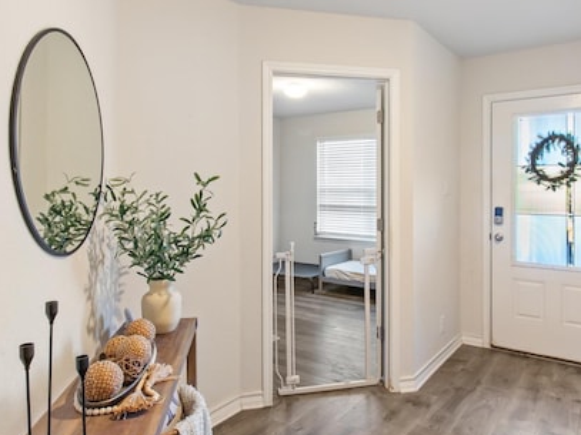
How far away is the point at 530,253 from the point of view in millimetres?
3530

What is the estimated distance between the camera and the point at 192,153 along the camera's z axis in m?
2.44

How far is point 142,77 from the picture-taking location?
7.36 ft

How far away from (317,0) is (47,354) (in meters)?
2.24

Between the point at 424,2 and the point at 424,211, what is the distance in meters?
1.33

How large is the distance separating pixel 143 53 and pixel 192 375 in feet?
5.05

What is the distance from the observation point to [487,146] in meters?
3.66

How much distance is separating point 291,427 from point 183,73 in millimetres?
1983

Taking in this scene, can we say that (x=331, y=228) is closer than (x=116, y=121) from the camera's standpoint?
No

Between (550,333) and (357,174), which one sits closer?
(550,333)

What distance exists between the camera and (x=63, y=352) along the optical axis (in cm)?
155

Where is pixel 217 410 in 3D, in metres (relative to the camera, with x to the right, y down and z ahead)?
(-0.40, 1.07, 2.62)

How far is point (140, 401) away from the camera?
1340 mm

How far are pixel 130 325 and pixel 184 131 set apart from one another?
3.49ft

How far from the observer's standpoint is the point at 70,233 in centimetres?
156

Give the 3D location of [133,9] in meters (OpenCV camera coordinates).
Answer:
(-0.73, -0.98, 2.20)

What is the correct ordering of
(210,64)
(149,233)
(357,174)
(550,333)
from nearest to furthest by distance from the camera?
(149,233), (210,64), (550,333), (357,174)

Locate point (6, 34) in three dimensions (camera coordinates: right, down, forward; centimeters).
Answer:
(-70, -45, 118)

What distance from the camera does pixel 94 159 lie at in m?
1.79

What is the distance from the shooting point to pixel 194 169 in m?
2.46

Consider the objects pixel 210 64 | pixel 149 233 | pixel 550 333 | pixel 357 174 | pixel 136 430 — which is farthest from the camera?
pixel 357 174

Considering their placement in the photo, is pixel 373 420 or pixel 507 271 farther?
pixel 507 271

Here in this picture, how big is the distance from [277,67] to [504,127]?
197 centimetres
